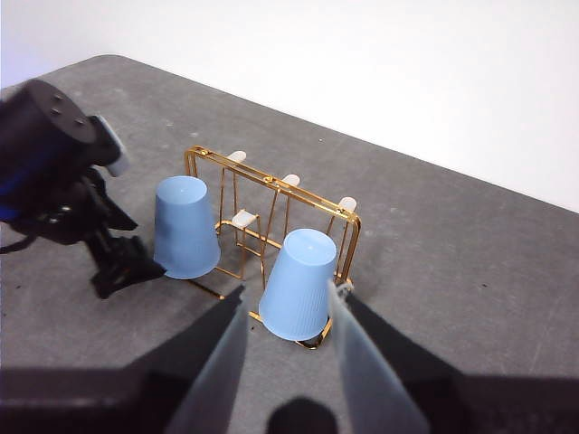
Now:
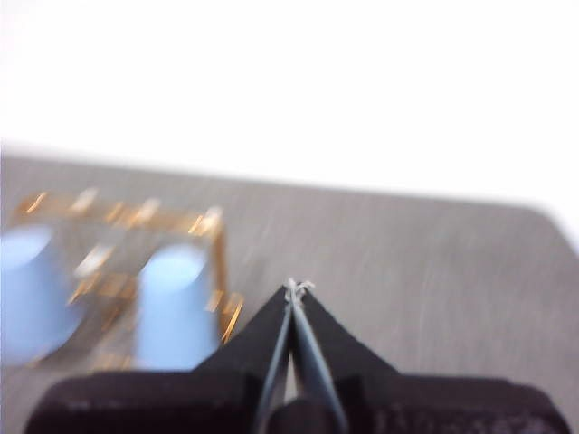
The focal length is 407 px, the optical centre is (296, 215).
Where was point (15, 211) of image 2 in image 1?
[173, 136]
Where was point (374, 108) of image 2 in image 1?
[551, 101]
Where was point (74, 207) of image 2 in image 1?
[236, 162]
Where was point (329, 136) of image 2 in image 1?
[486, 121]
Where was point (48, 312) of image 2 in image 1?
[198, 248]
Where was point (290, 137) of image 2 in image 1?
[441, 114]
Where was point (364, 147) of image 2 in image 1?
[523, 141]
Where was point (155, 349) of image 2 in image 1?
[280, 309]
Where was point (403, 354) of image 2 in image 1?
hidden
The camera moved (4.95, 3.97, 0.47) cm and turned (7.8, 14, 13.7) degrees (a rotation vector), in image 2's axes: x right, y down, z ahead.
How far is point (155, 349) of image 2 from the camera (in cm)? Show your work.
In image 1: (280, 309)
Lens distortion: small
Without the rotation = (280, 309) rotated by (-7.8, -14, -13.7) degrees = (207, 387)
Shift in x = 207 - 155 = 52 px
Pixels from centre = 207 - 296 = -89 px
Depth = (focal length * move right - pixels from centre * move ahead) / shift = (407 * 4.95 - (-89) * 0.47) / 52 = (2014.65 - (-41.83)) / 52 = 2056.48 / 52 = 39.5 cm
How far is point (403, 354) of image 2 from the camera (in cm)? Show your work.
In image 1: hidden, so can't triangulate
Depth: about 49.8 cm
